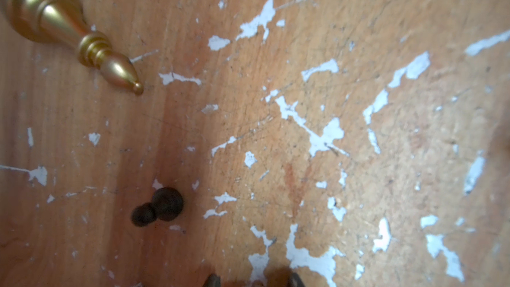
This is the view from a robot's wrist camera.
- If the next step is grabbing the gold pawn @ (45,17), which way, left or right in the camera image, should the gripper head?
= left
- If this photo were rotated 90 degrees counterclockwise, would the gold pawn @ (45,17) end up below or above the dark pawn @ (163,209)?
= below
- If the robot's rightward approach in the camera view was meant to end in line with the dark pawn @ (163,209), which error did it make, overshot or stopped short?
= overshot
